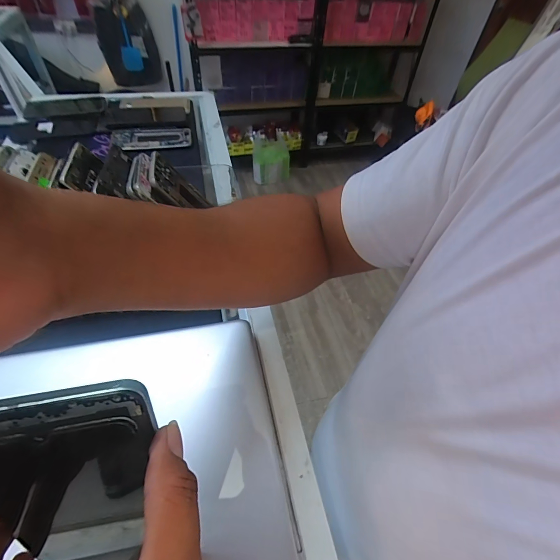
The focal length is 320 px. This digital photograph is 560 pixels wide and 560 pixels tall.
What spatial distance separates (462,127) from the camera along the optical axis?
7.96 inches

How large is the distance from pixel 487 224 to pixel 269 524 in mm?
255

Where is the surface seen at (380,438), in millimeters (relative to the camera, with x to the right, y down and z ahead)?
(76, 119, 237)

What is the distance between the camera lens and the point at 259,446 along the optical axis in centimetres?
26.9

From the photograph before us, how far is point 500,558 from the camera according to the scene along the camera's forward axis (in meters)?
0.146

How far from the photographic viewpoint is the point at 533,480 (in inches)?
5.47

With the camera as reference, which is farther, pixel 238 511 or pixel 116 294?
pixel 238 511

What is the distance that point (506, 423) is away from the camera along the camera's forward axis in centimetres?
15.0

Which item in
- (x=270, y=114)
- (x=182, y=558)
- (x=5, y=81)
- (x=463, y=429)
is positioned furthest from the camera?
(x=270, y=114)

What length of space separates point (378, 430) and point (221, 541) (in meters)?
0.138

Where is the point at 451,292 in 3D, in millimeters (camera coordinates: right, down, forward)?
(102, 7, 189)

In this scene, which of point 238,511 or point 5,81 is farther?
point 5,81

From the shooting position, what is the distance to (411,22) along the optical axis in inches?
81.05

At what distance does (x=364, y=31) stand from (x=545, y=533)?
2.464 meters

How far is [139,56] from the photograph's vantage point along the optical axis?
176.4 centimetres

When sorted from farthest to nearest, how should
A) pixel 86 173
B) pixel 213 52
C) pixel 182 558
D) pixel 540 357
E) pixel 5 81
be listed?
pixel 213 52 → pixel 5 81 → pixel 86 173 → pixel 540 357 → pixel 182 558

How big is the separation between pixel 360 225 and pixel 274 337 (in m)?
0.170

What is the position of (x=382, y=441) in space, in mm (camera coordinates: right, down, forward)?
(76, 120, 235)

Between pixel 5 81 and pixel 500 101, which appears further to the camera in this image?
pixel 5 81

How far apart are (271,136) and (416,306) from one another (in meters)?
2.286

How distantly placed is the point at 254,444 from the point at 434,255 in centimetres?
21.1

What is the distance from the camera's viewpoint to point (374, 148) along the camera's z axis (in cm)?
261.8

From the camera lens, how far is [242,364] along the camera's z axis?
1.049 feet
